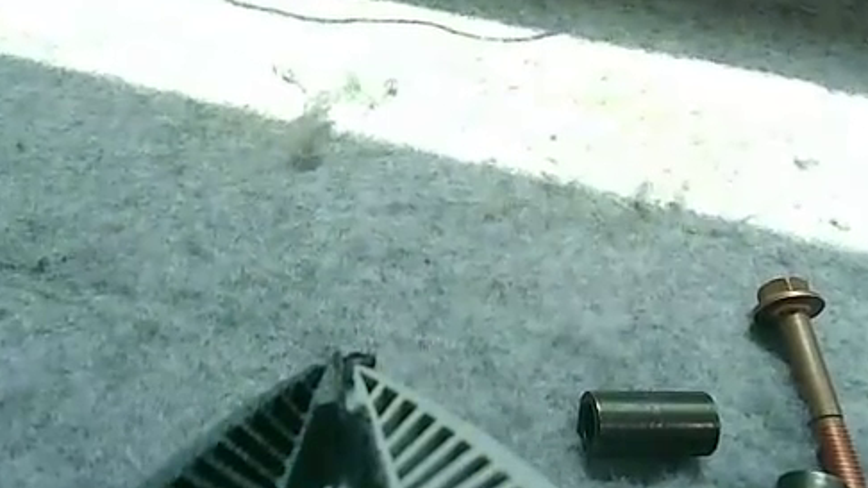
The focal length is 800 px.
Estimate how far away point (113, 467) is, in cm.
21.2
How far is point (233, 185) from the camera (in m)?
0.277
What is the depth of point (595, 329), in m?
0.253
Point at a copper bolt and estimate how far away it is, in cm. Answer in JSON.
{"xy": [788, 302], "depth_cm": 25.0}
